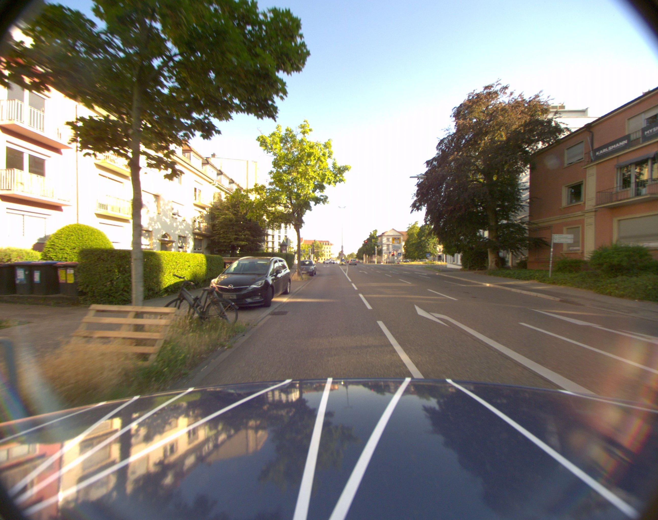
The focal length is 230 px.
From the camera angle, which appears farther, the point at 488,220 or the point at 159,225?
the point at 488,220

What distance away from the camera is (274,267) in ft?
29.3

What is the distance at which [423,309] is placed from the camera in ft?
24.7

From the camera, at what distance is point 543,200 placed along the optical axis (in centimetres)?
2077

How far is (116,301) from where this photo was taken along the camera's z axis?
7338 mm

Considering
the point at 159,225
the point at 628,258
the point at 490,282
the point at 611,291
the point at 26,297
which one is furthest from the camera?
the point at 159,225

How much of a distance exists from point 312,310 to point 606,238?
68.3ft

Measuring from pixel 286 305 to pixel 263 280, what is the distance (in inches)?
66.3

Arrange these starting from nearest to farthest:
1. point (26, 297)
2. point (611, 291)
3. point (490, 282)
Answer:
1. point (26, 297)
2. point (611, 291)
3. point (490, 282)

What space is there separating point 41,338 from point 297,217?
14981 mm

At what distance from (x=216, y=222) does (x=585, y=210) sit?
30960 millimetres

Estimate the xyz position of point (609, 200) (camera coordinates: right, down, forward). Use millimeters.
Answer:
(18353, -4102, 15199)

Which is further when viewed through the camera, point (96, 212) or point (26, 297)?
point (96, 212)

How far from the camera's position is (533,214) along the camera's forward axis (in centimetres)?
2188

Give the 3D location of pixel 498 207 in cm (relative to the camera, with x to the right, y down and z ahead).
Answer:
(1543, -508, 2118)

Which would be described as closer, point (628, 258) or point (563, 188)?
point (628, 258)

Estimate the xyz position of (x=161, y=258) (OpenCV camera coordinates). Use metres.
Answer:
(-6.35, -0.14, 8.71)

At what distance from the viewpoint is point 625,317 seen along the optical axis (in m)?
7.10

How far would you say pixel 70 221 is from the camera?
495 inches

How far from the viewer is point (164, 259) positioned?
883 centimetres

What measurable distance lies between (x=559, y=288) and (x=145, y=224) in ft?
89.7

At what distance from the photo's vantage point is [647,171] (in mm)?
13441

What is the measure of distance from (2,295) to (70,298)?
2.20m
